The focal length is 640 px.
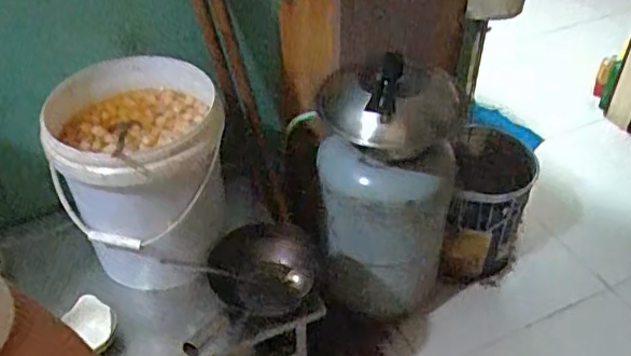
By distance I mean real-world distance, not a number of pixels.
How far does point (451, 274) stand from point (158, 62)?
1004 mm

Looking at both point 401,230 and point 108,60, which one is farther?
point 401,230

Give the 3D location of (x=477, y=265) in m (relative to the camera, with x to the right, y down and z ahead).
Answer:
(0.447, 0.242, 1.764)

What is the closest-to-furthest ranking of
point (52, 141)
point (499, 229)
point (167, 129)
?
point (52, 141) < point (167, 129) < point (499, 229)

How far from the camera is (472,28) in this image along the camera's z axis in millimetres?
1766

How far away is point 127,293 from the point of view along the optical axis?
124.6 centimetres

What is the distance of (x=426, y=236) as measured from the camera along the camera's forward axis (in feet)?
4.953

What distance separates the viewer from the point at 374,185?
4.590 ft

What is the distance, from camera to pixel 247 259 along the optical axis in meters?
1.227

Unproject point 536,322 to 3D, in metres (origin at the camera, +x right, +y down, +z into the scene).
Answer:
(0.602, 0.391, 1.739)

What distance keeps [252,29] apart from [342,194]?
0.409 metres

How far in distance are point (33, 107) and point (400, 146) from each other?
2.421 ft

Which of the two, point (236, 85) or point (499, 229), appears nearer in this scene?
point (236, 85)

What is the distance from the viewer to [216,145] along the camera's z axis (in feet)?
3.549

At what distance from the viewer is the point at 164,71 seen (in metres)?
1.232

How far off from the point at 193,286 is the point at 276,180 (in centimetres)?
39.1

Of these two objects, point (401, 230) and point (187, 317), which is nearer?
point (187, 317)

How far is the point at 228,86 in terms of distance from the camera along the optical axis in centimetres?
138.7

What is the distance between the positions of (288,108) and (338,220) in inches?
11.12

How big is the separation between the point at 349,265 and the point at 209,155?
570mm

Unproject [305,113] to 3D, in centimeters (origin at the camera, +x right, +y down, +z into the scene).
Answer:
(-2.2, -13.7, 137.2)

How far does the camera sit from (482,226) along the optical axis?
167.3 cm

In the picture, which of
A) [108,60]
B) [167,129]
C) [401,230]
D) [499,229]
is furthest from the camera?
[499,229]
